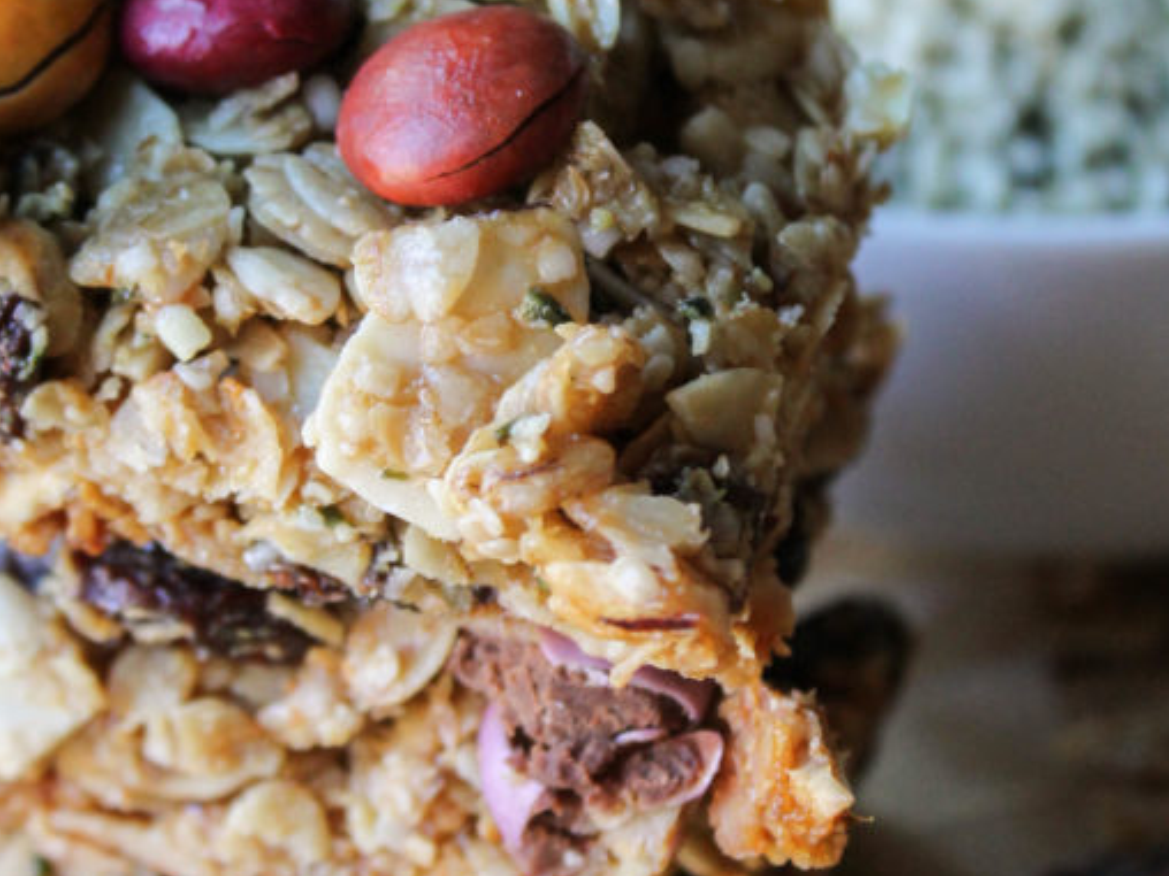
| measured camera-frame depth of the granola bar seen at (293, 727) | 21 centimeters |
